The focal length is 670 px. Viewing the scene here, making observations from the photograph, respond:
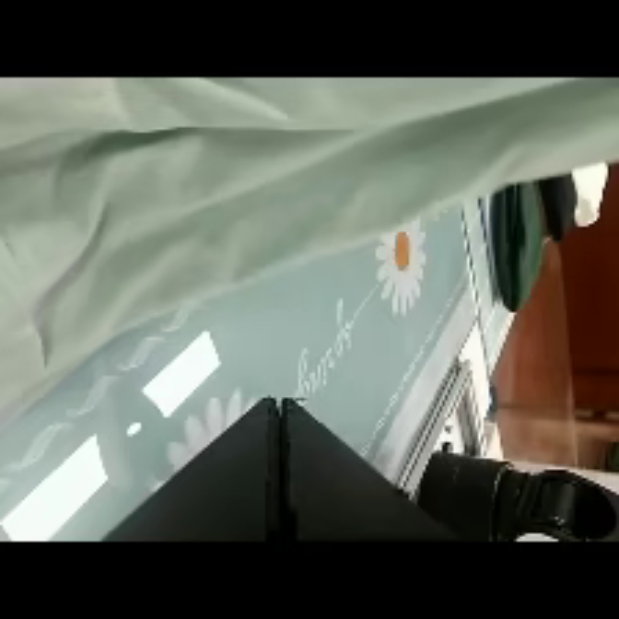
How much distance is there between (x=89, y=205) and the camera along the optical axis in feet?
1.033

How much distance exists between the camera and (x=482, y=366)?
85.2 cm

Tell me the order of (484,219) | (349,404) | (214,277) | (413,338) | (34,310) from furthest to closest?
1. (484,219)
2. (413,338)
3. (349,404)
4. (214,277)
5. (34,310)

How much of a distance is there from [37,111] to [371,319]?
352 mm

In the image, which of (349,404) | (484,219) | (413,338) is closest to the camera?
(349,404)

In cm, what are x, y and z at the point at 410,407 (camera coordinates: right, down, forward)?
(11.9, 8.5, 64.9)

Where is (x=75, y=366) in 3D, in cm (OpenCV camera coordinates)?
(-9.9, 2.1, 30.9)

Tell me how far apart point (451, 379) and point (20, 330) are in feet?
1.793

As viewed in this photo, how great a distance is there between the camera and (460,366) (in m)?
0.767

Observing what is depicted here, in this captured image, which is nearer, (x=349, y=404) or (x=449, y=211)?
(x=349, y=404)

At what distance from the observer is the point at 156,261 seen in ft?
1.157

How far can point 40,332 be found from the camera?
292 millimetres

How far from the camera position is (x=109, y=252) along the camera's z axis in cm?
32.5

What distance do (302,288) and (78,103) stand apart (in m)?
0.222

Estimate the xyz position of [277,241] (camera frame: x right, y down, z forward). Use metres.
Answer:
(-0.007, -0.053, 0.449)

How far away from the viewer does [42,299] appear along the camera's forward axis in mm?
293

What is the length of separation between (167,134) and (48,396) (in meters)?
0.149

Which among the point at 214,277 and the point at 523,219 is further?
the point at 523,219

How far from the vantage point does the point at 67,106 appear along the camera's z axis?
11.63 inches

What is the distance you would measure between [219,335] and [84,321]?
0.336 ft

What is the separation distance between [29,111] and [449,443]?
1.854 feet

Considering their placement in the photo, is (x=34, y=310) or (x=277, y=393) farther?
(x=277, y=393)

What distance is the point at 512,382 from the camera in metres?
0.987
